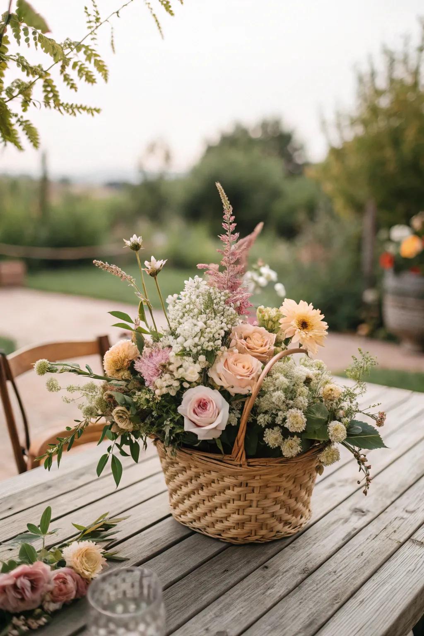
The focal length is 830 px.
Prompt: The spot at (189, 520) is how far from the camera?
Response: I'd estimate 1.36 m.

Prompt: The basket handle is how far from the camera?
Response: I'd estimate 1.22 m.

Prompt: The pink astilbe spike near (230, 262) is how far from the camera?
Response: I'd estimate 1.31 m.

Prompt: The wicker basket is how far from the camera?
Response: I'd estimate 1.27 m.

Prompt: The floral arrangement near (218, 372) is how far from the camera?
Response: I'd estimate 1.25 m.

Prompt: The spot at (168, 531) is how far from the camera?
Response: I'd estimate 1.37 m.

Prompt: how far apart the wicker basket near (241, 487) and the floral arrangement near (218, 372)
Response: Somewhere around 0.18 m.

Prompt: Depth to the spot at (0, 389), please.
Response: I'd estimate 1.77 m.

